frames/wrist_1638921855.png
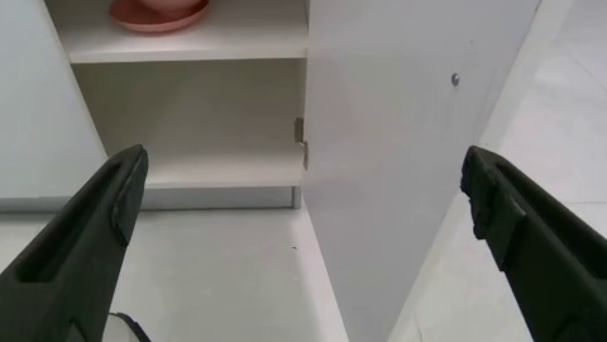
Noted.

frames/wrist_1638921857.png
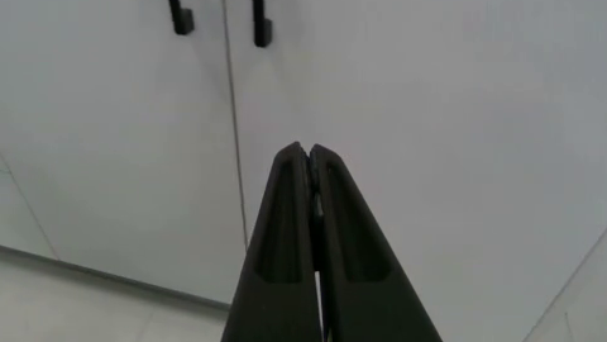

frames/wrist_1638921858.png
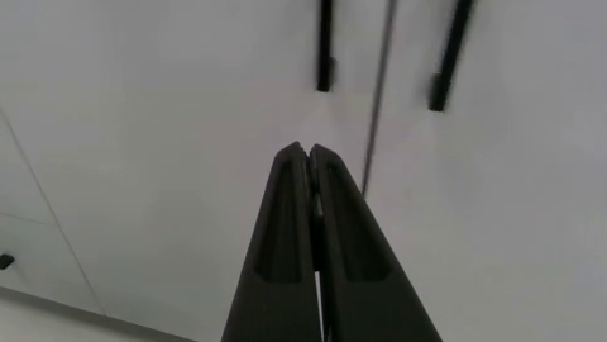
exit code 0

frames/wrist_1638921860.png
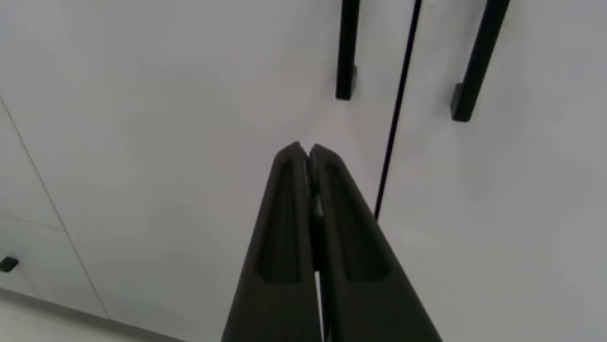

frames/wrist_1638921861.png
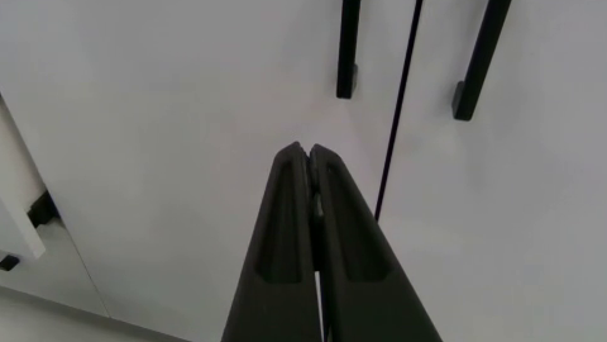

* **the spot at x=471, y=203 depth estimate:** 0.309 m
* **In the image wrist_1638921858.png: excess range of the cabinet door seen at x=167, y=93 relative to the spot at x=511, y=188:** 0.045 m
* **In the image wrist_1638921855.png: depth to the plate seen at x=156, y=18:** 0.650 m
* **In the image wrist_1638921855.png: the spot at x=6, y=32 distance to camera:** 0.546 m
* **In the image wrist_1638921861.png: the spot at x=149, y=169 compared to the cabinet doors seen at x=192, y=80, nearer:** The cabinet doors seen at x=192, y=80
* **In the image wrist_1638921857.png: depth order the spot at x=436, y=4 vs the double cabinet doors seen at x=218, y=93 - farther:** The double cabinet doors seen at x=218, y=93
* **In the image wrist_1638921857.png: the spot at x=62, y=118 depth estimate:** 0.525 m
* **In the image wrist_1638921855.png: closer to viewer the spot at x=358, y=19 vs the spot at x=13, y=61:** The spot at x=358, y=19
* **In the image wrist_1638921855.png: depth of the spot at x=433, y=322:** 0.776 m
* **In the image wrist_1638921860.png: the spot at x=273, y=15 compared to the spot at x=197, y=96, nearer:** The spot at x=273, y=15
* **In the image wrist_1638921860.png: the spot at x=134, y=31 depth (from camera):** 0.307 m
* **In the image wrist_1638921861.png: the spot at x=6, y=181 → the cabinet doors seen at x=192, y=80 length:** 0.295 m
